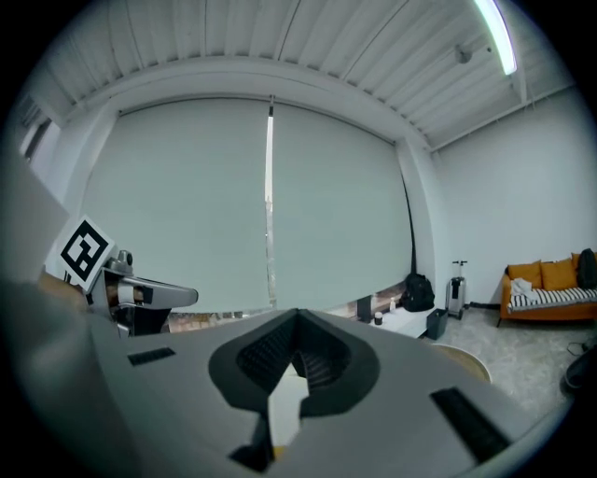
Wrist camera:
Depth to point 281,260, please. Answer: 34.9 in
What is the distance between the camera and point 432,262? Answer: 50.7 in
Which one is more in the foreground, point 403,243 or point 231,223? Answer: Point 231,223
